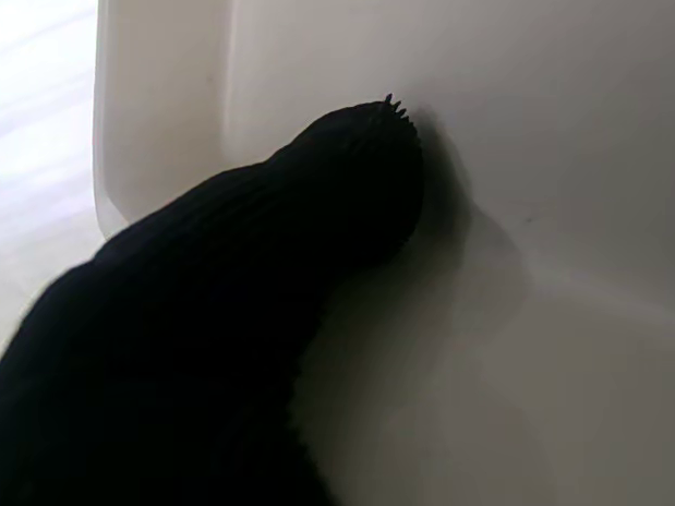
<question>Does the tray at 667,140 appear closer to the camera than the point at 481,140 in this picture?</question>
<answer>yes</answer>
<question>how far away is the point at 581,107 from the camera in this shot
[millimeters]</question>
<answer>The point at 581,107 sits about 89mm away.</answer>
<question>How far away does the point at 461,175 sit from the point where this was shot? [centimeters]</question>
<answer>Maybe 10.5cm.</answer>
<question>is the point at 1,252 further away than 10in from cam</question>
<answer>yes</answer>
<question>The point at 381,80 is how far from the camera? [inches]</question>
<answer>Close to 4.7in.</answer>
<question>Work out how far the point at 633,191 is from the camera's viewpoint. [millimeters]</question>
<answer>84mm.</answer>
